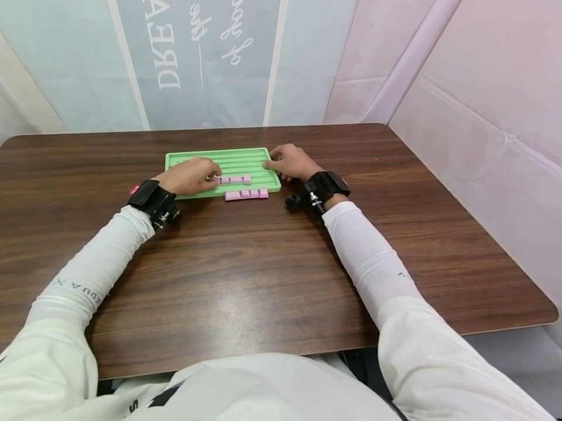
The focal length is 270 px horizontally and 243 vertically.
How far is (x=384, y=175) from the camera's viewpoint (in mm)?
651

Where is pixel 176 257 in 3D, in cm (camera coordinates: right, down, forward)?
(-17.3, 8.7, 43.0)

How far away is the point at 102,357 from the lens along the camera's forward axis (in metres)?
0.316

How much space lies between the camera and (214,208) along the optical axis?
0.511 meters

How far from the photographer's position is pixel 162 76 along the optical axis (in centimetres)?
56.0

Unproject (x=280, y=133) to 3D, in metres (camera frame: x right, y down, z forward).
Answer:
(-0.002, -0.228, 0.731)

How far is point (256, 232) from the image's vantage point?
1.610 feet

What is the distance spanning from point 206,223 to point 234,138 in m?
0.309

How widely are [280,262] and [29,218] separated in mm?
464

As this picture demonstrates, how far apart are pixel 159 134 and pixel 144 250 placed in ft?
1.264

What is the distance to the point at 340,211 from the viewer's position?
0.465m

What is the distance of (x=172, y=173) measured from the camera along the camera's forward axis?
0.424m

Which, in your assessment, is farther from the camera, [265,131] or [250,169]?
[265,131]

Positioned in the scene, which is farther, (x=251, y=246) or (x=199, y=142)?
(x=199, y=142)

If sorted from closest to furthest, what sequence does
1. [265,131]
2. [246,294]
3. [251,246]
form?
[246,294] < [251,246] < [265,131]

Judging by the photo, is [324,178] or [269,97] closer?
[324,178]

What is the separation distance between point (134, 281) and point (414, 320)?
0.374 meters

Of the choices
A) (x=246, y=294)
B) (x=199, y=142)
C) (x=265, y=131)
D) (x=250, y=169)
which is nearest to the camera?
(x=246, y=294)

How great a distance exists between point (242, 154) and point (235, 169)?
6.1 centimetres

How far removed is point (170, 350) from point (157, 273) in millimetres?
126

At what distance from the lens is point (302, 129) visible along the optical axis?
0.757 metres

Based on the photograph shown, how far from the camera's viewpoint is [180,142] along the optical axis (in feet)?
2.118

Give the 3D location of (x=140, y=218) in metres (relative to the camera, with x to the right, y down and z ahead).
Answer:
(-0.205, 0.013, 0.370)
